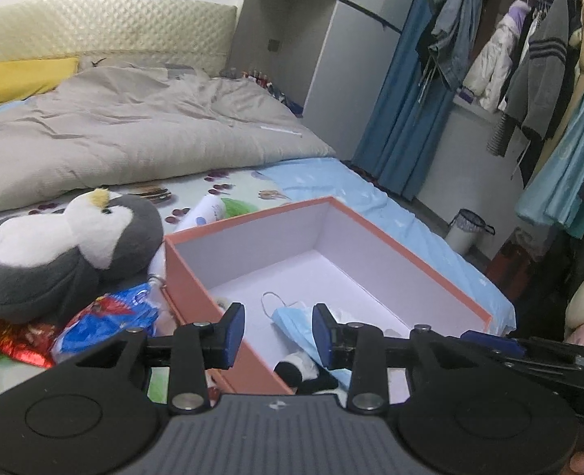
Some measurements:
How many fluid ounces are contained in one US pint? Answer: One US pint contains 16 US fluid ounces.
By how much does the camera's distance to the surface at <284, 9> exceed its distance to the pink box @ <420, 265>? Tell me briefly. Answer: 1305 millimeters.
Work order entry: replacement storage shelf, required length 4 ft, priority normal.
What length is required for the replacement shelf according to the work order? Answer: 4 ft
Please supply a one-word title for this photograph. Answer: Bedroom
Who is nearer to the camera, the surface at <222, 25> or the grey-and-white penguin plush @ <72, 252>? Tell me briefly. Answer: Should be the grey-and-white penguin plush @ <72, 252>.
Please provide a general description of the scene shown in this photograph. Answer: The photograph shows a bedroom in which an open box with a pale interior rests in front of a bed, with a few items inside it. A plush toy and shiny wrappers lie to the left of the box, while clothes hang on the right. Black gripper parts are visible along the lower edge of the view.
